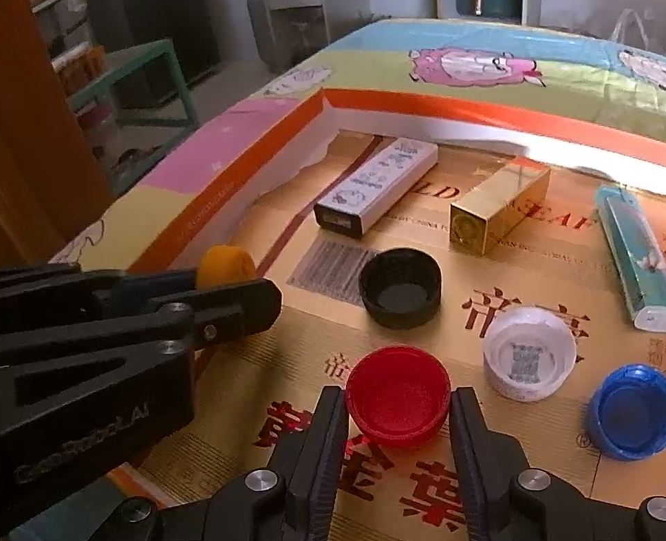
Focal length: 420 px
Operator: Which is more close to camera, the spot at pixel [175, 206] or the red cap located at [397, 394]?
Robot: The red cap located at [397, 394]
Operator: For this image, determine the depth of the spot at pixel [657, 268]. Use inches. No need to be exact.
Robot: 5 in
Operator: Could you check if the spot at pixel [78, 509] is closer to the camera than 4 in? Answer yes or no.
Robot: No
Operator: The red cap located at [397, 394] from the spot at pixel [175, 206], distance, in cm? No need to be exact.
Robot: 19 cm
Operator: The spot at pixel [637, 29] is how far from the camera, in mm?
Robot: 776 mm
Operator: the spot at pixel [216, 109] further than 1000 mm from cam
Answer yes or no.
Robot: Yes
